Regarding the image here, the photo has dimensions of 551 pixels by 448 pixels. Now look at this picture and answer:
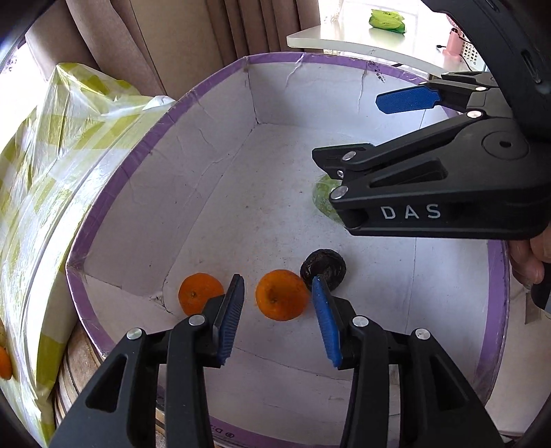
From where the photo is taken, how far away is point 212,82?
182mm

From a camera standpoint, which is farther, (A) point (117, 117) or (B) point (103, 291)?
(A) point (117, 117)

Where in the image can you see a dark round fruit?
(324, 272)

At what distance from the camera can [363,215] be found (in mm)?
79

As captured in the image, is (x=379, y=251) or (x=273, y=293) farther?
(x=379, y=251)

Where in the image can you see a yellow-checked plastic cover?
[52, 155]

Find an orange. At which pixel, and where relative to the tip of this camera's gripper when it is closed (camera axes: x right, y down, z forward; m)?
(282, 295), offset (0.005, 0.014, 0.021)

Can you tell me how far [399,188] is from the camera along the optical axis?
0.06 meters

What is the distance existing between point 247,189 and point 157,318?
16.6 cm

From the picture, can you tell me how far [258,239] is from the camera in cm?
20.9

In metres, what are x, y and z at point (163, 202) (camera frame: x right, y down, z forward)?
(-0.104, -0.025, 0.174)

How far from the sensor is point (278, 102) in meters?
0.26

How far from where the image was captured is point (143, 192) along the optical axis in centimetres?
14.8

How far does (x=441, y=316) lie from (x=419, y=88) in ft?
0.65

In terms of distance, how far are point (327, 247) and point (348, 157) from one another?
120mm

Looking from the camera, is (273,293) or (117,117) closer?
(273,293)

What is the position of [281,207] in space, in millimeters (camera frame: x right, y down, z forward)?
(5, -22, 223)

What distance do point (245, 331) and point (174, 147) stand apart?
176mm

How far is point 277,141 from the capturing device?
276mm

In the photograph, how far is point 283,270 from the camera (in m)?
0.17
